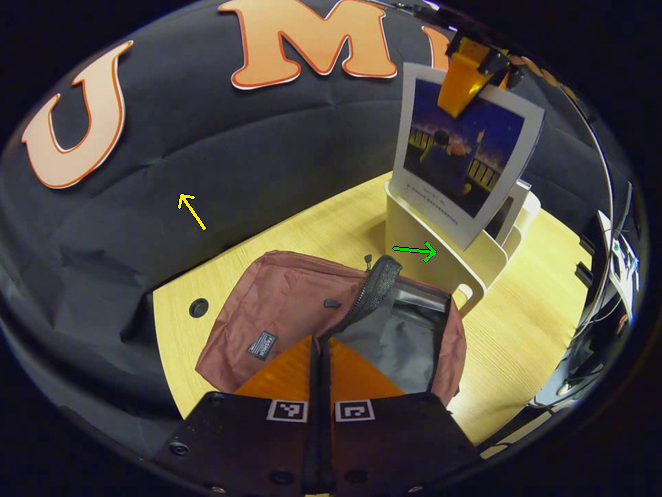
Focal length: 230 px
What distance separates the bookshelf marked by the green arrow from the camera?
31.1cm.
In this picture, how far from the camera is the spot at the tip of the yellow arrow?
34.4cm.
